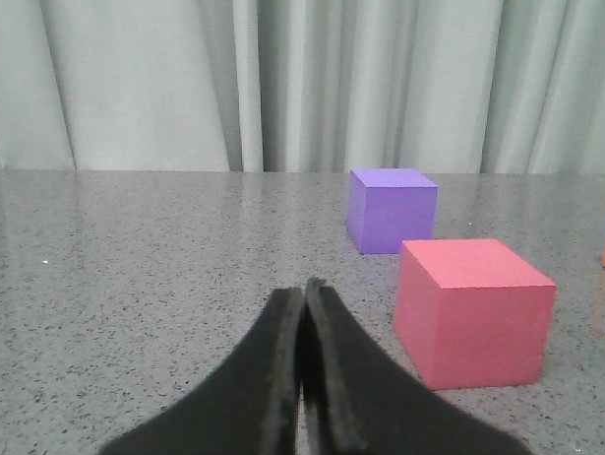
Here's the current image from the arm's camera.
Pixel [555, 8] and the pink-red cube at [473, 309] are 541 millimeters apart.
The z-distance from the camera to the pink-red cube at [473, 309] is 238 millimeters.
Looking through the camera, pixel [157, 338] is about 286 millimeters away.
